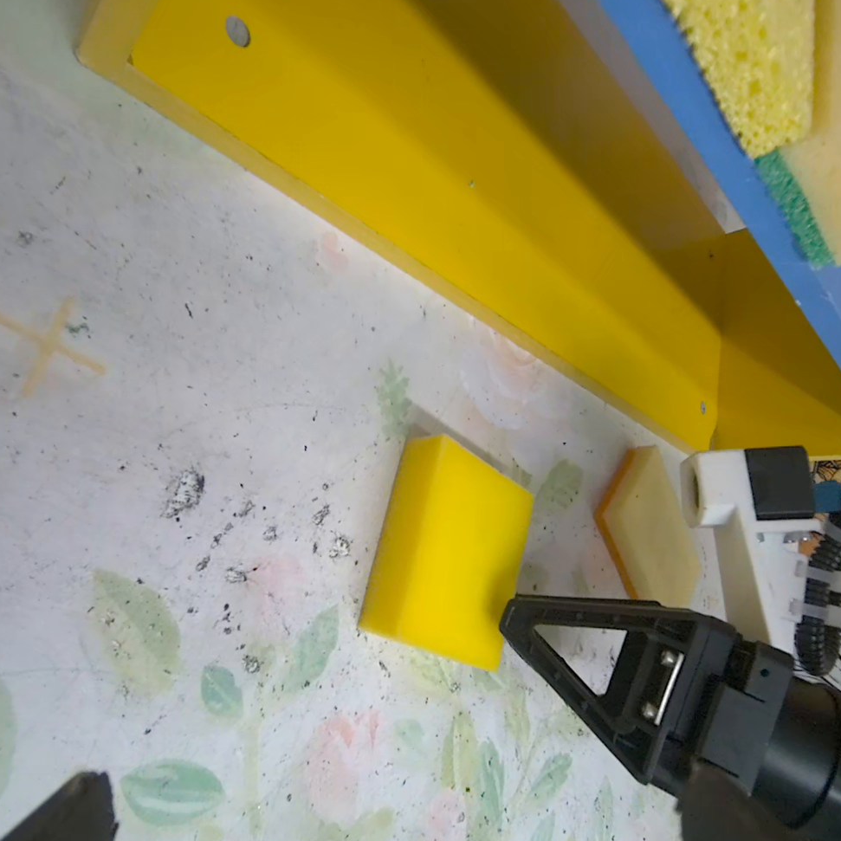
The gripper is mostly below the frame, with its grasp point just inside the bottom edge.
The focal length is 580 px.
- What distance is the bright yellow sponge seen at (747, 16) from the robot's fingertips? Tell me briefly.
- That's about 18.0 cm.
